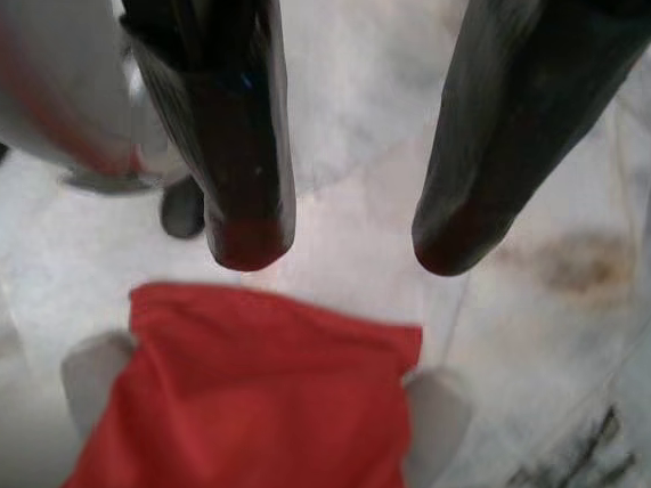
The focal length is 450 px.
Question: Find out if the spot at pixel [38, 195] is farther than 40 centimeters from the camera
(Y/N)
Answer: Y

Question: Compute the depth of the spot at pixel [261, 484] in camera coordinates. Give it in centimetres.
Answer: 31.8

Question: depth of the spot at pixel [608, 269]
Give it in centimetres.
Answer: 67.8

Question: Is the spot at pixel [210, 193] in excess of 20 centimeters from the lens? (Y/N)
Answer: N

